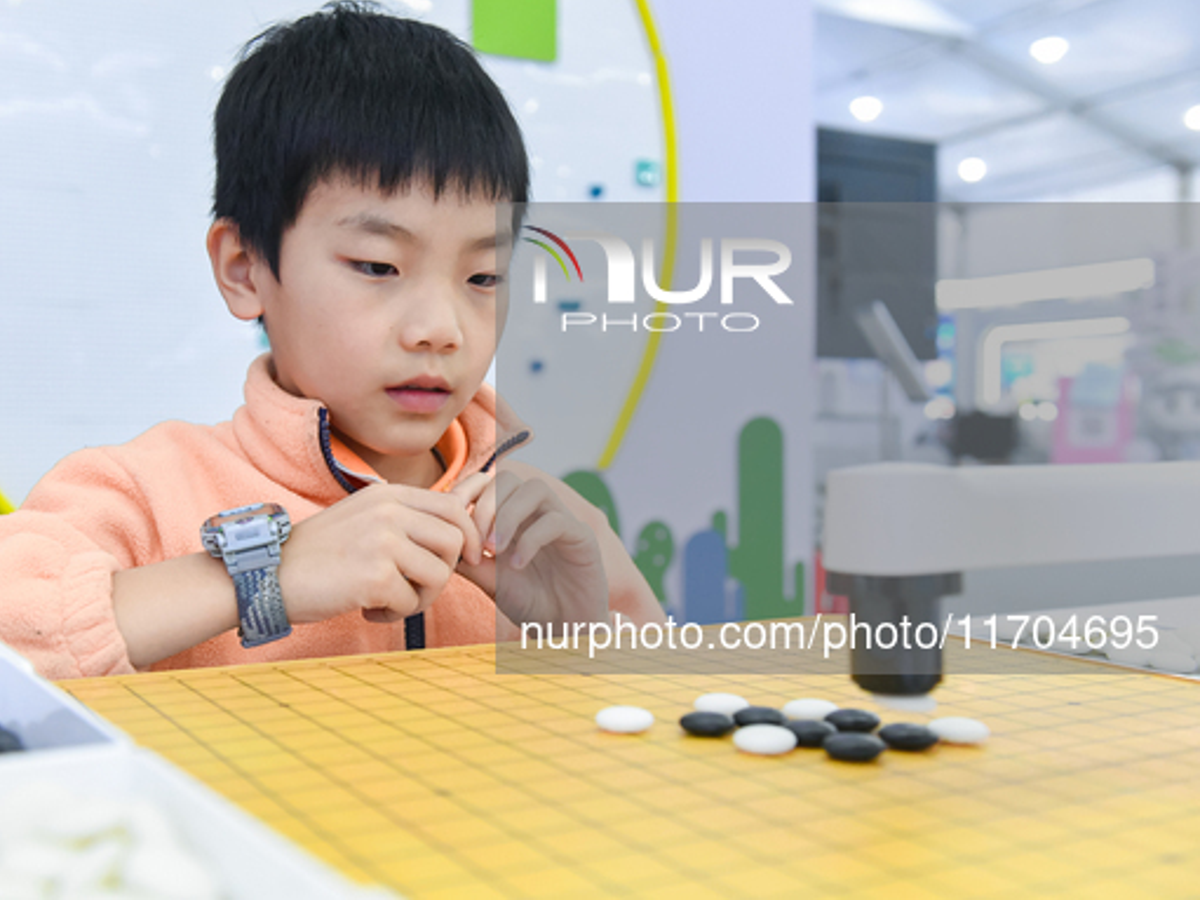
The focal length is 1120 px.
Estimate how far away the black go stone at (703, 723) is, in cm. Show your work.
Edges: (680, 724), (734, 724)
Physical size: about 2.3 cm
Apparent size = 734 - 680 = 54 px
Distance from the camera = focal length * physical size / apparent size = 1120 * 2.3 / 54 = 47.7 cm
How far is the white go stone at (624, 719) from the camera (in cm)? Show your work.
Edges: (594, 719), (654, 719)
Physical size: about 2.5 cm
Apparent size = 654 - 594 = 60 px
Distance from the camera = focal length * physical size / apparent size = 1120 * 2.5 / 60 = 46.7 cm
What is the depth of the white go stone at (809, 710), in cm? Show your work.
Edges: (782, 708), (837, 709)
Physical size: about 2.5 cm
Apparent size = sqrt((837 - 782)^2 + (709 - 708)^2) = 55 px
Distance from the camera = focal length * physical size / apparent size = 1120 * 2.5 / 55 = 50.9 cm
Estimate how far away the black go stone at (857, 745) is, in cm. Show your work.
Edges: (823, 744), (884, 750)
Physical size: about 2.4 cm
Apparent size = sqrt((884 - 823)^2 + (750 - 744)^2) = 61 px
Distance from the camera = focal length * physical size / apparent size = 1120 * 2.4 / 61 = 44.1 cm
